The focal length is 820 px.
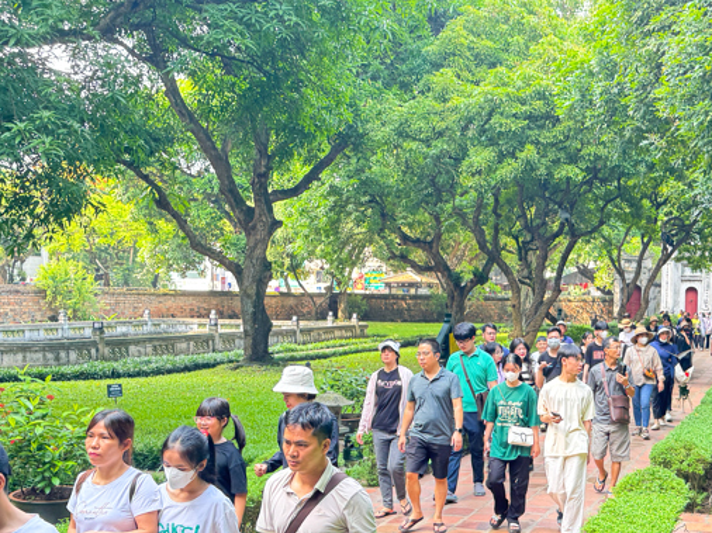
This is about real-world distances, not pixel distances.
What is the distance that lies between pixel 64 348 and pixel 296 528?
21.9 m

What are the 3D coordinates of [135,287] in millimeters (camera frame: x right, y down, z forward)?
(-14006, 1533, 56088)

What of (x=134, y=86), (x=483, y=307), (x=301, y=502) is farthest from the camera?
(x=483, y=307)

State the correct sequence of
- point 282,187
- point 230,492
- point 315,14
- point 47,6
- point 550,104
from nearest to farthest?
point 230,492
point 47,6
point 315,14
point 550,104
point 282,187

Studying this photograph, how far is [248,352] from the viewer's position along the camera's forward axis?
22.2 metres

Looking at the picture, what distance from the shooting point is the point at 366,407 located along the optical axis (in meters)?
7.54

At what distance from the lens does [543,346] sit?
1392 cm

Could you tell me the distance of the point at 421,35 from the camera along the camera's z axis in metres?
24.6

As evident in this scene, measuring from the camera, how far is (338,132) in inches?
814

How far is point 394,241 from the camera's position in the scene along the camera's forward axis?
26597 mm

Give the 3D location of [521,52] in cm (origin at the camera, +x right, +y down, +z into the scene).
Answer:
(483, -616, 2391)

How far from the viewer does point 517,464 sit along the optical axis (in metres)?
7.07

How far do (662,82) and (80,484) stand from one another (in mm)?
13143

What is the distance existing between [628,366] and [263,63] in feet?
23.3

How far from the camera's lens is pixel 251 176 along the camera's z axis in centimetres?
2254

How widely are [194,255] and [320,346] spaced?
22.4m

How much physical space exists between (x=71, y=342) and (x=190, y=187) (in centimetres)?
544

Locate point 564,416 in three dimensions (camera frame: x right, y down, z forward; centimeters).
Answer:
(177, 127, 671)

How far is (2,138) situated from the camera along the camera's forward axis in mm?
9578

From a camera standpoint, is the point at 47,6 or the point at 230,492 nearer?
the point at 230,492

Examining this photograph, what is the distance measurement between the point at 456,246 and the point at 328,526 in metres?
31.3

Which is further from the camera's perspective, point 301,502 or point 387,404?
point 387,404

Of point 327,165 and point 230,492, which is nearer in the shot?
point 230,492
